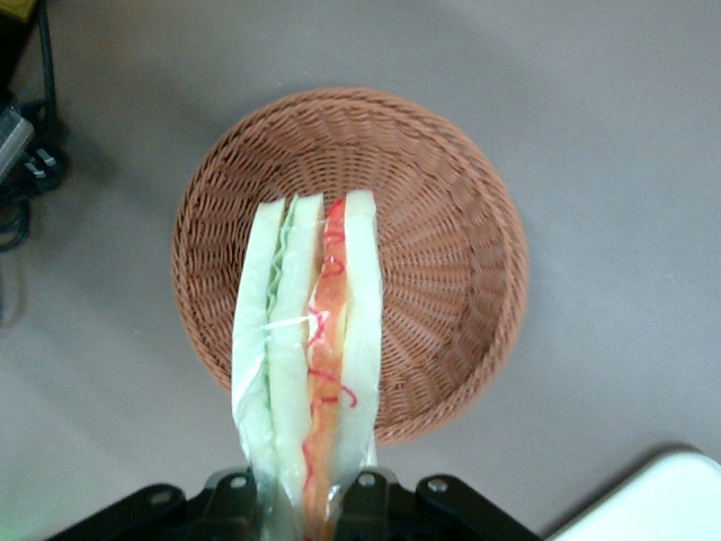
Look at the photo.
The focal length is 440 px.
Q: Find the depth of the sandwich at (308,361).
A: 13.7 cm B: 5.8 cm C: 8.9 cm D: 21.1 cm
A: A
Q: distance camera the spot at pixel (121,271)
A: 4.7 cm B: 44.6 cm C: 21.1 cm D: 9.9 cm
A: B
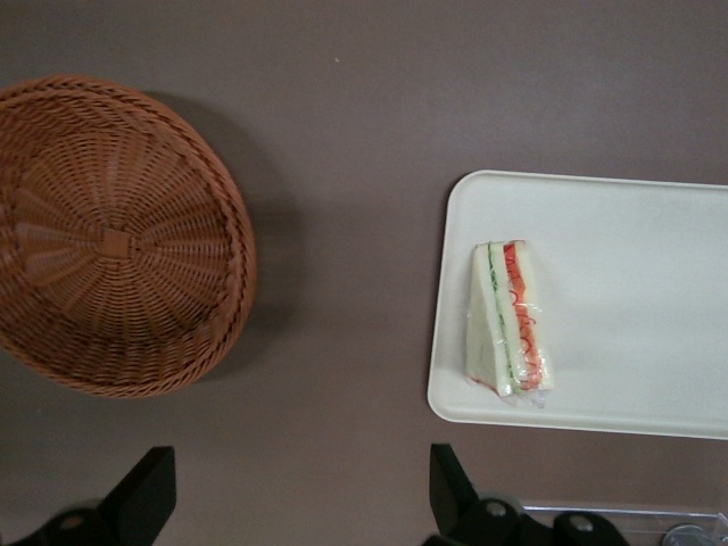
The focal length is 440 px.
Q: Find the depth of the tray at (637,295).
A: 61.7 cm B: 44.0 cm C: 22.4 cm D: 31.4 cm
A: B
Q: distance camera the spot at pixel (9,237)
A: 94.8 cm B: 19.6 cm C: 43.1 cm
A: C
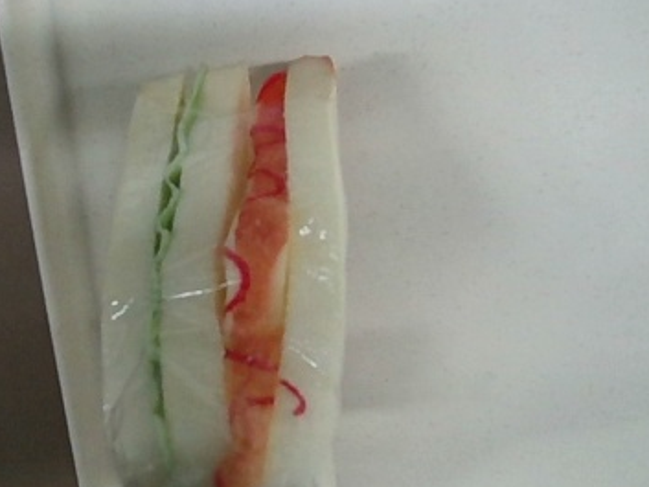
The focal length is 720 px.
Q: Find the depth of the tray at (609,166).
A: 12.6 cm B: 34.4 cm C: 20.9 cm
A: C
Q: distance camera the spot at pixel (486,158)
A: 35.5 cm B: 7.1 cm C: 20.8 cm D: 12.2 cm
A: C
